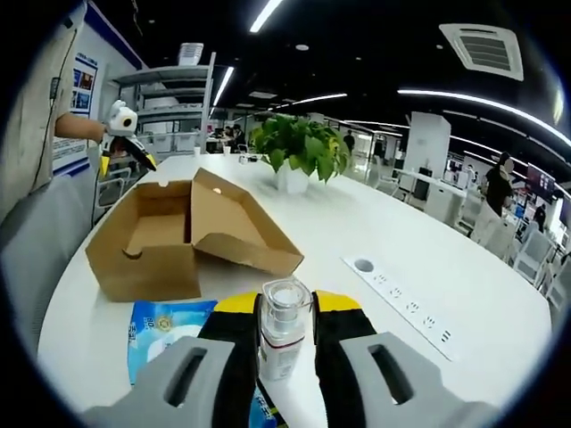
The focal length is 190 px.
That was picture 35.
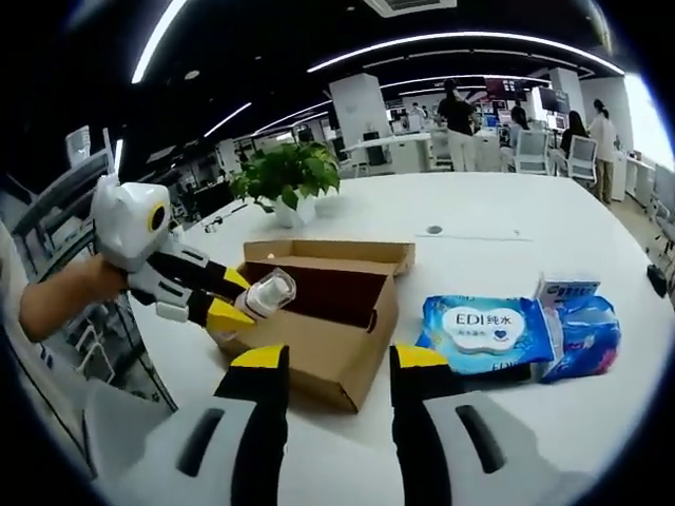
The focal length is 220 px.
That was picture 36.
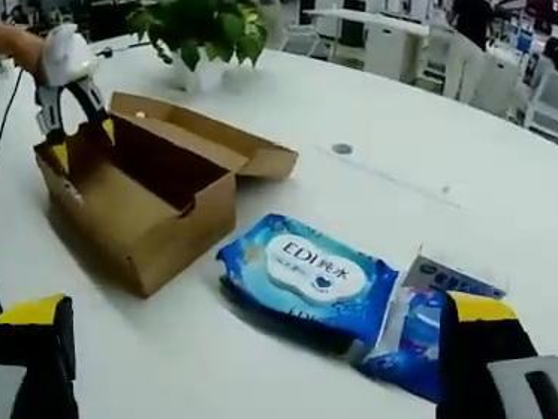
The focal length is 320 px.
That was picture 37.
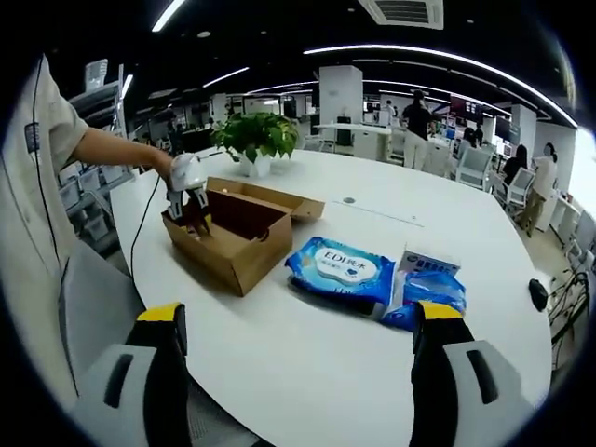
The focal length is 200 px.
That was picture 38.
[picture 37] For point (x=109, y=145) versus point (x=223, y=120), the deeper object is point (x=223, y=120).
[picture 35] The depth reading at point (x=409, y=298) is 10 inches.
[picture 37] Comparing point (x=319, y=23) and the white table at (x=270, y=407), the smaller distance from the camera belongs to the white table at (x=270, y=407).
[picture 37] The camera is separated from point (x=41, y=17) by 144 inches.
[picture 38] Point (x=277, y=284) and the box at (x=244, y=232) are 7 inches apart.
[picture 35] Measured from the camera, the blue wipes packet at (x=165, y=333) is 5 inches away.
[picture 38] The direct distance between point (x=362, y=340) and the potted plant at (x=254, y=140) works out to 29 inches.
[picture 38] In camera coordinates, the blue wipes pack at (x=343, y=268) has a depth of 12 inches.
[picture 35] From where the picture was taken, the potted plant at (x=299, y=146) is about 23 inches away.
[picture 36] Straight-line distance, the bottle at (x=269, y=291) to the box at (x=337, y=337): 6 inches.
